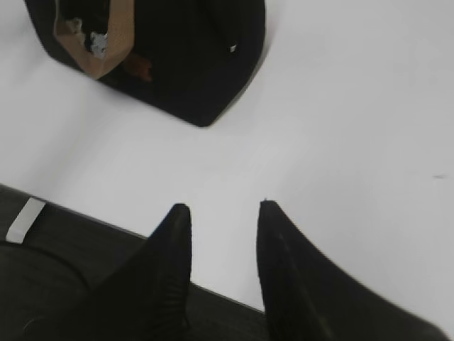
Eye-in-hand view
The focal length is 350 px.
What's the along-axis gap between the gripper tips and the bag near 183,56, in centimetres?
24.7 cm ahead.
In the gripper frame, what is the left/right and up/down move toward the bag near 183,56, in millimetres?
The gripper should go 35 mm to the left and 23 mm up.
